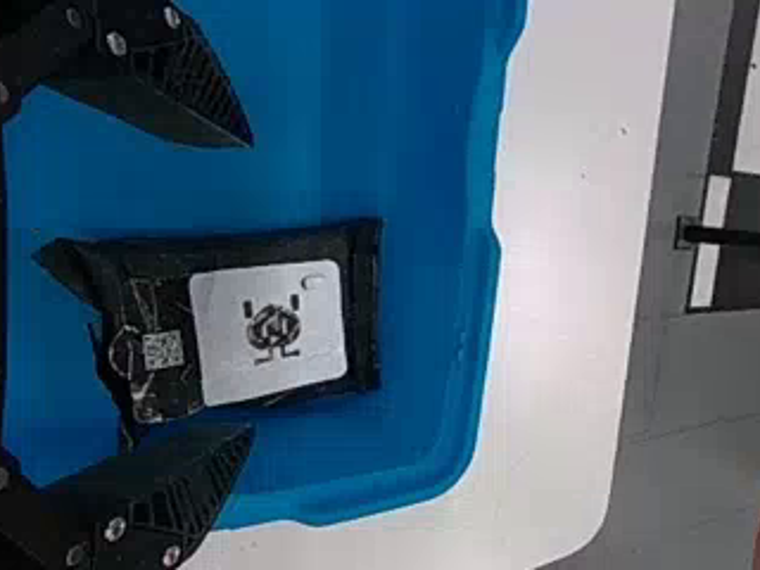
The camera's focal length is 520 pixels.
[INFO] length of the black package: 0.119 m
[INFO] the black package span across: 0.069 m
